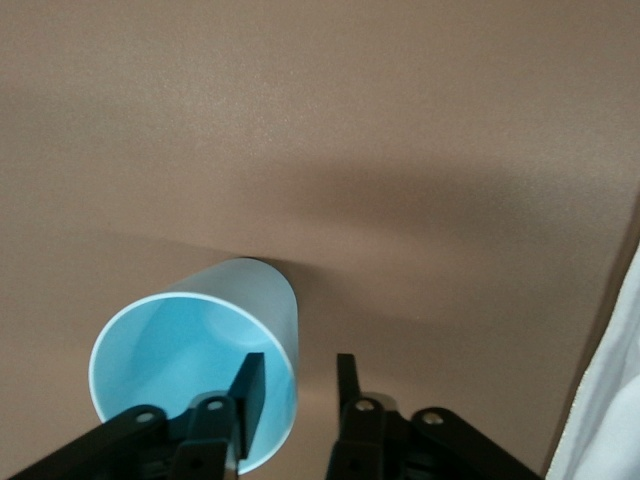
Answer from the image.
### Pick the farther one: the blue cup at column 191, row 350 or point column 211, row 443. Reply in plain English.
The more distant is the blue cup at column 191, row 350.

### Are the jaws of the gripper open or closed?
The jaws of the gripper are open.

### If you stretched a string from point column 169, row 262 straight to point column 266, row 310, how long would it be in cm? Reply in plain English.
roughly 9.8cm

### Need depth of point column 477, row 31 from the camera. Measure in cm. Reply in plain English.
The depth is 18.2cm.

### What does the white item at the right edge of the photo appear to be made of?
Fabric

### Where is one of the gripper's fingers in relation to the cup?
In front of the cup's open end

